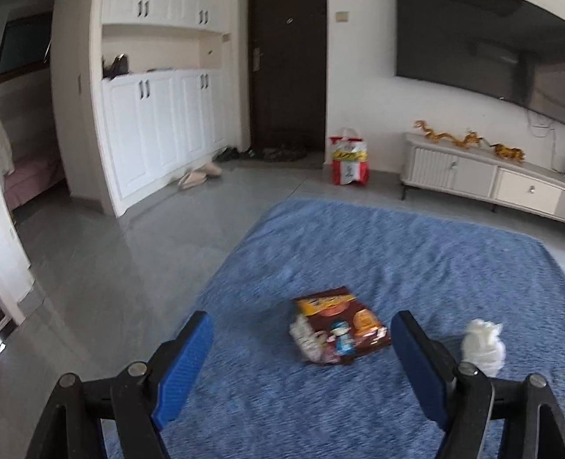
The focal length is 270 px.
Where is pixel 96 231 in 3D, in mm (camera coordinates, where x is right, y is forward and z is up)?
(-1314, 1587, 3)

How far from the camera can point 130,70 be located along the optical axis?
163.6 cm

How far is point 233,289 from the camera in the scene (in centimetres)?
34.3

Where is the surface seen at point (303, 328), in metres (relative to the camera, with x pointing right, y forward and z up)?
(0.021, 0.263, -0.101)

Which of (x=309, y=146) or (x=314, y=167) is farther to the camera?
(x=309, y=146)

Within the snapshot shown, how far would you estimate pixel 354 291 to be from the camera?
1.086 feet

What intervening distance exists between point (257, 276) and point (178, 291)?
85.6cm

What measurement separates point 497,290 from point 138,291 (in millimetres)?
1269

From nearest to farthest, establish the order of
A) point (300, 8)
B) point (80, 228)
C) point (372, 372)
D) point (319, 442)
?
1. point (319, 442)
2. point (372, 372)
3. point (80, 228)
4. point (300, 8)

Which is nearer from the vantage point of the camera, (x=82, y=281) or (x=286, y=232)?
(x=286, y=232)

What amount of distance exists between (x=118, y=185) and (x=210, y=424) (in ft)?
6.18

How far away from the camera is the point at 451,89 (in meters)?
1.41

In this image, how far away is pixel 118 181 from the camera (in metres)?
1.63

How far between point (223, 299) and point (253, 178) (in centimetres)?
189.4

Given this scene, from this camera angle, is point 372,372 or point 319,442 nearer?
point 319,442

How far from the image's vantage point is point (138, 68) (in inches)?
67.06

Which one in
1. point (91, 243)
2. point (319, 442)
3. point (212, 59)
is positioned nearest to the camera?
point (319, 442)

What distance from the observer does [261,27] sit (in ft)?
7.44

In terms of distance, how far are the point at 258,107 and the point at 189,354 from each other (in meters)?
2.97

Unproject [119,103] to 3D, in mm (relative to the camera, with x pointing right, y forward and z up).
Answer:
(-1118, 1460, 858)

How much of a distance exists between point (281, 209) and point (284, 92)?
7.926 ft

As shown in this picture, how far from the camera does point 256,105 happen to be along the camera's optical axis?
2.72 metres

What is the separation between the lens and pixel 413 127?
1.56 m
